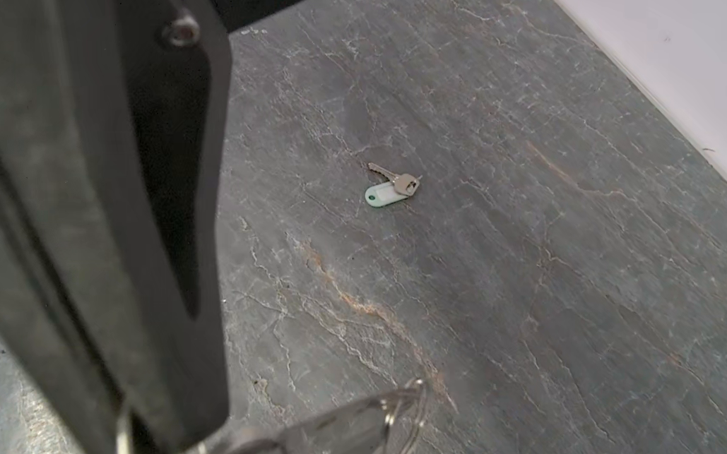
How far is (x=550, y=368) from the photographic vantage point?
1.245ft

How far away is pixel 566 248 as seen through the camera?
0.447m

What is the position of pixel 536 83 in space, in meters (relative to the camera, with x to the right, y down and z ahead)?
(0.204, -0.157, 0.570)

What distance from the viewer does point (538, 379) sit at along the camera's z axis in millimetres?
373

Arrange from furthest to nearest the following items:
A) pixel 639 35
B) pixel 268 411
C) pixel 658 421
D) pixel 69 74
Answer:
pixel 639 35, pixel 658 421, pixel 268 411, pixel 69 74

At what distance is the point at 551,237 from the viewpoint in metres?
0.451

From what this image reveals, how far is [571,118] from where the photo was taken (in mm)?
546

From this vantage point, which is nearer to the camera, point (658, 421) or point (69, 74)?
point (69, 74)

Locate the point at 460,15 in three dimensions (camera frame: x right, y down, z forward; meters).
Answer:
(0.125, -0.255, 0.625)

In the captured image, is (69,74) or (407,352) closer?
(69,74)

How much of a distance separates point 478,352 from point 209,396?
0.343 meters

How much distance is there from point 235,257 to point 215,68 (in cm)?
31.7

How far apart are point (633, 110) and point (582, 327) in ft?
0.966

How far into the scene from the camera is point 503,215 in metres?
0.457

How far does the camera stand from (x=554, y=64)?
595 millimetres

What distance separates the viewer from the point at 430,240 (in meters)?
0.431

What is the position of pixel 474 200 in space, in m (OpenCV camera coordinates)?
(0.107, -0.023, 0.462)

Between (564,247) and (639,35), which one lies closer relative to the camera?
(564,247)

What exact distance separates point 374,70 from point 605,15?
0.335 metres

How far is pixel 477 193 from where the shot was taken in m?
0.467

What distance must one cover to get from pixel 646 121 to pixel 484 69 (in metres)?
0.196

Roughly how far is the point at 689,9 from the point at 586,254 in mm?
321

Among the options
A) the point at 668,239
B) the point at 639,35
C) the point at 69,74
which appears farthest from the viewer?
the point at 639,35
